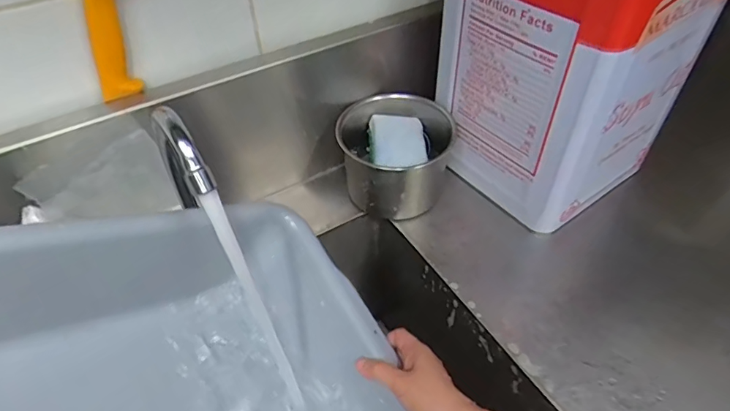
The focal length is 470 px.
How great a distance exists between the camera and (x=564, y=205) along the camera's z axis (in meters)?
0.599

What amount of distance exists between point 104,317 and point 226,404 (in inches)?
6.14

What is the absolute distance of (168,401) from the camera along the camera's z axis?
0.474m

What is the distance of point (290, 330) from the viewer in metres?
0.541

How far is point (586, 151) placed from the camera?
538mm

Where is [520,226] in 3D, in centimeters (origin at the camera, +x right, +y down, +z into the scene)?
(21.3, 2.9, 64.0)

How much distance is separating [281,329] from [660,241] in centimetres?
72.9

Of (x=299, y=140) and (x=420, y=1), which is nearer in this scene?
(x=420, y=1)

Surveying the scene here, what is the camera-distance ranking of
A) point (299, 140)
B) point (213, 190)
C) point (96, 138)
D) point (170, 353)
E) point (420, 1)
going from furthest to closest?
1. point (299, 140)
2. point (420, 1)
3. point (170, 353)
4. point (96, 138)
5. point (213, 190)

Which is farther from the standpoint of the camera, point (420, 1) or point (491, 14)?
point (420, 1)

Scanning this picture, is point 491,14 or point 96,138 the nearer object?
point 96,138

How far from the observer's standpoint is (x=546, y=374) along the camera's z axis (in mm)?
498

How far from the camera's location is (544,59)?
48.6 centimetres

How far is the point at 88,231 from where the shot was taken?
0.412 meters

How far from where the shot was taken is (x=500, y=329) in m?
0.532

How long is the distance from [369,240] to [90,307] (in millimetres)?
375

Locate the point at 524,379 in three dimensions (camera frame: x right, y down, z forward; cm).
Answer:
(17.3, 18.8, 50.5)

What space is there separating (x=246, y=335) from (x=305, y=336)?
7.1 centimetres

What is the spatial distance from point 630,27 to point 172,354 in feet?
1.848

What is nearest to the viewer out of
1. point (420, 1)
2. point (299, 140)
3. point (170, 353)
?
point (170, 353)

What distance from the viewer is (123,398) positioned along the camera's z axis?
458 millimetres

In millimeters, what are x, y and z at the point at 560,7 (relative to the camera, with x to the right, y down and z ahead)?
(182, -184, 435)

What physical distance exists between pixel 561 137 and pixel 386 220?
252 millimetres
